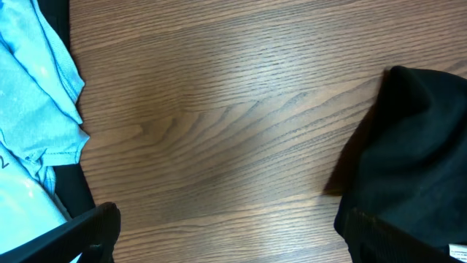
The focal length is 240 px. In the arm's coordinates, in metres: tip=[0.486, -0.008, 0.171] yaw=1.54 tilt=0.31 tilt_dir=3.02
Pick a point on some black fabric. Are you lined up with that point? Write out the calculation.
Black fabric: at (407, 189)
Going straight down, the gripper lands at: (228, 139)
Error right in the picture ≈ 0.181 m
Error up in the picture ≈ -0.042 m
Picture right, in the arm's axes = (cos(yaw), sin(yaw)) = (cos(1.54), sin(1.54)) = (0.031, 1.000)
Picture up, in the arm's axes = (-sin(yaw), cos(yaw)) = (-1.000, 0.031)
Move = error right * picture right + error up * picture up = 0.181 * (0.031, 1.000) + (-0.042) * (-1.000, 0.031) = (0.048, 0.180) m
New position = tip + move = (0.486, -0.008) + (0.048, 0.180) = (0.534, 0.172) m
Distance to move = sqrt(0.048^2 + 0.180^2) = 0.186 m
Lined up (within 0.02 m)? 0.186 >= 0.02, so no
